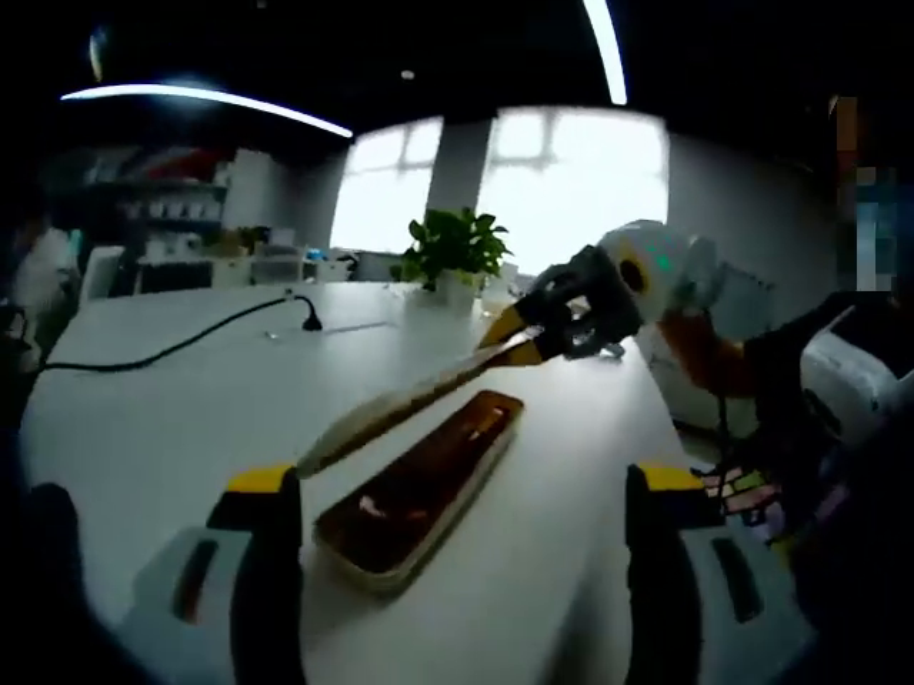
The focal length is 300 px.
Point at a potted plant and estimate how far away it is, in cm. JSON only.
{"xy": [459, 249], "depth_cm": 103.6}
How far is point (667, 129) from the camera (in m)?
1.72
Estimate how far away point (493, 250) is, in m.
1.07
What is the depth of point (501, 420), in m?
0.26
